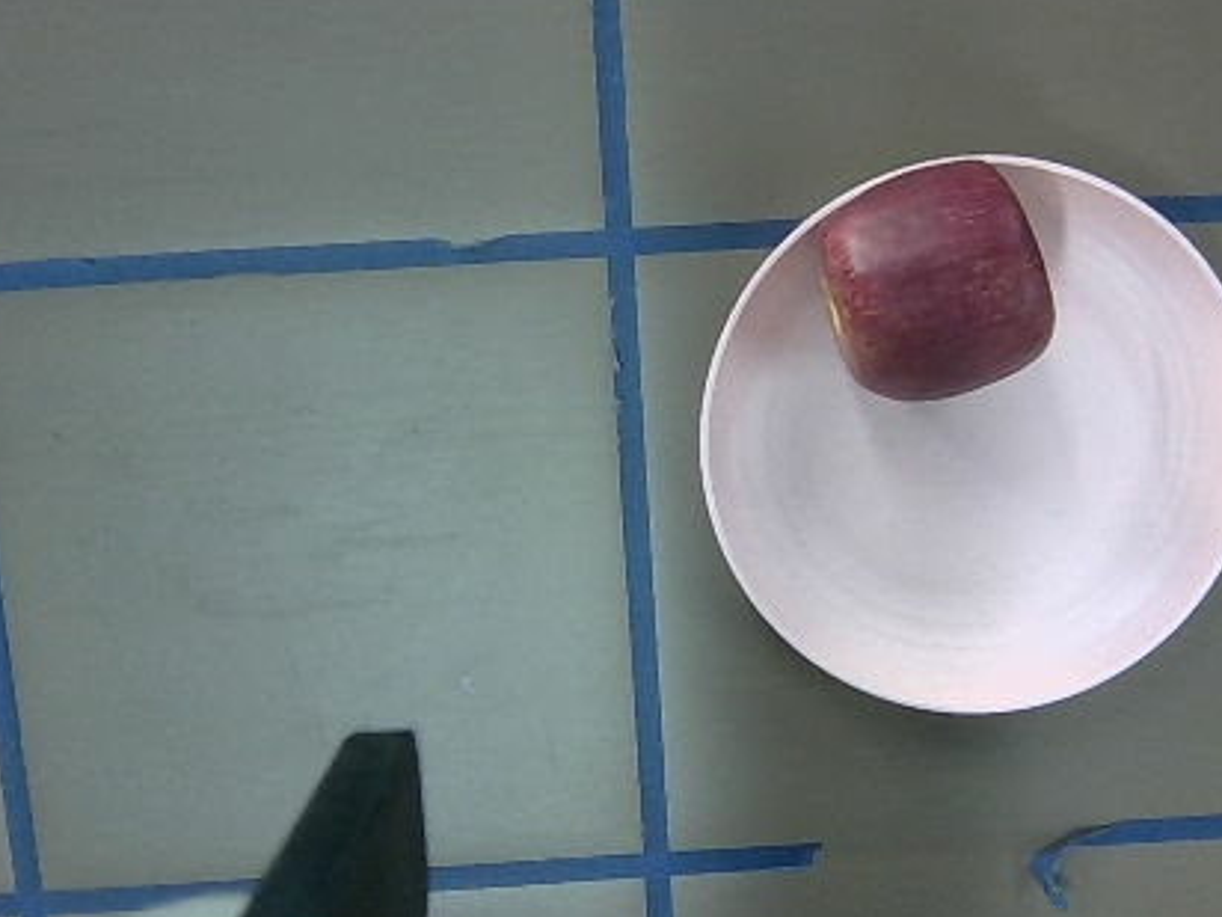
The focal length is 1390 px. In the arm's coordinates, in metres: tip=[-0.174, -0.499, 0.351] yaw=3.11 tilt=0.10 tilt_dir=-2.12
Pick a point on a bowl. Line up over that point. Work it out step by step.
Bowl: pixel (971, 553)
Where the gripper would land: (744, 426)
Error right in the picture ≈ 0.085 m
Error up in the picture ≈ -0.050 m
Picture right, in the arm's axes = (cos(yaw), sin(yaw)) = (cos(3.11), sin(3.11)) = (-1.000, 0.032)
Picture up, in the arm's axes = (-sin(yaw), cos(yaw)) = (-0.032, -1.000)
Move = error right × picture right + error up × picture up = 0.085 × (-1.000, 0.032) + (-0.050) × (-0.032, -1.000) = (-0.083, 0.053) m
Goal = tip + move = (-0.174, -0.499) + (-0.083, 0.053) = (-0.257, -0.446) m
Distance to move = √((-0.083)² + 0.053²) = 0.098 m
Lined up to begin with (within 0.02 m)? 0.098 ≥ 0.02, so no
